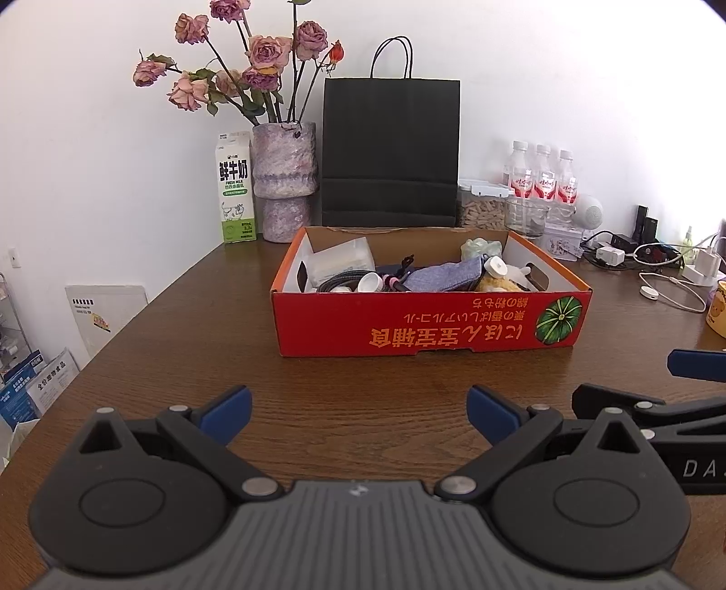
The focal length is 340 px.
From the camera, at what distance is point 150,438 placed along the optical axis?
0.08 meters

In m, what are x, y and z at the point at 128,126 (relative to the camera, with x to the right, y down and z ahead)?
(-0.618, -0.472, 0.654)

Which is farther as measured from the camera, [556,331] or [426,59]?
[426,59]

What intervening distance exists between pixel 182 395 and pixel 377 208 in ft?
1.59

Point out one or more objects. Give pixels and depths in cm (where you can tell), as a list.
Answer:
- grey-blue cloth pouch [443,277]
- milk carton [235,186]: 63.5 cm
- clear plastic case [340,261]
- black paper bag [390,154]: 58.4 cm
- red cardboard box [427,325]: 30.7 cm

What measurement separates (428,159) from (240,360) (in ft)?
1.57

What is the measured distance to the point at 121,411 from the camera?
0.24m

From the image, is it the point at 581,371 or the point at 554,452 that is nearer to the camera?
the point at 554,452

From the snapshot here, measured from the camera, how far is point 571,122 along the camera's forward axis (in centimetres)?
60.3

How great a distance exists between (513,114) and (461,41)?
0.664 ft

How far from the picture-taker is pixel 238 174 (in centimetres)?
62.5

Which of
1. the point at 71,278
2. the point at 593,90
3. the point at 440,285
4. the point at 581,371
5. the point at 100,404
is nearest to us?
the point at 100,404

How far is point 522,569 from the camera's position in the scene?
3.5cm

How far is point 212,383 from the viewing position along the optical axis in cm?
28.9

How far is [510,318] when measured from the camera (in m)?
0.31

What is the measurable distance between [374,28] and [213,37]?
14.82 inches

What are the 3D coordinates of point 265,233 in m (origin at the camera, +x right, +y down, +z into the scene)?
(-0.198, -0.147, 0.680)

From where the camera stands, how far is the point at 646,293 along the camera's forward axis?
457 mm
